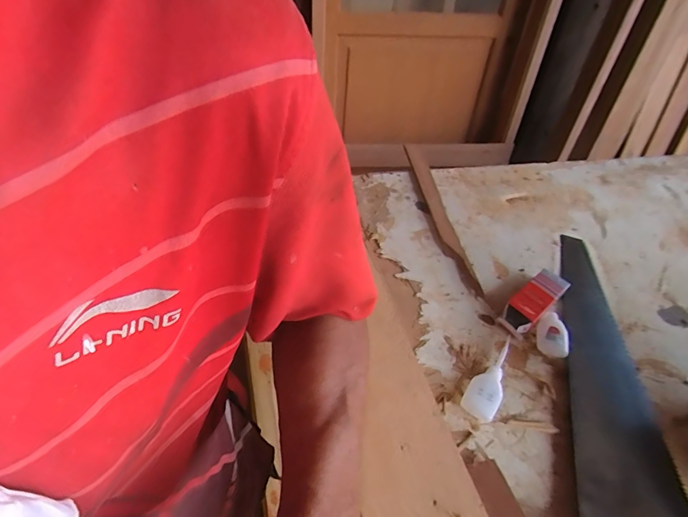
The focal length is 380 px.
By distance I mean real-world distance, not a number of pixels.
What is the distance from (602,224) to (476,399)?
0.461 metres

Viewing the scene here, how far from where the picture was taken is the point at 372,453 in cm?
33.1

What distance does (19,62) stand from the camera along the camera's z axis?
0.341 ft

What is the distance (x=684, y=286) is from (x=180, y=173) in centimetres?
72.8

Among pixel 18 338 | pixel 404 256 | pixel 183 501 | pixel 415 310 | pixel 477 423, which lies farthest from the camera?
pixel 404 256

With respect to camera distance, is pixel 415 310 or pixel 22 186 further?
pixel 415 310

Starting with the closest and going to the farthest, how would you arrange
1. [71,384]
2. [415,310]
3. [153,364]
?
[71,384] → [153,364] → [415,310]

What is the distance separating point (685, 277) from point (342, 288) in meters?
0.614

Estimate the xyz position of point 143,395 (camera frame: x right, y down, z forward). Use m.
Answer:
(-0.104, 0.071, 0.194)

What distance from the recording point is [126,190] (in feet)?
0.445

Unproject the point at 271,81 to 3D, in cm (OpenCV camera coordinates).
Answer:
(-2.7, -6.6, 14.2)

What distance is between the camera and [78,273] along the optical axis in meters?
0.137

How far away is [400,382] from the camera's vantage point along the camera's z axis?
380mm

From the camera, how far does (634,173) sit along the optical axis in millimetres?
829

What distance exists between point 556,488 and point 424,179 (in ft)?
1.638

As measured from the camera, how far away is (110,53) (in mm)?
116

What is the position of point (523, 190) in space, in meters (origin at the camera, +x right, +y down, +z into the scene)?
(0.332, -0.125, 0.719)

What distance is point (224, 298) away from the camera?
8.22 inches

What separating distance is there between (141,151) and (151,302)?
68mm

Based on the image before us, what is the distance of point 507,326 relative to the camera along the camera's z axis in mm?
490

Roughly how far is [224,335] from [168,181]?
0.391ft

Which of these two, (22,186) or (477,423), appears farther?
(477,423)

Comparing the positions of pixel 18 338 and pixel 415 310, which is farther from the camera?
pixel 415 310
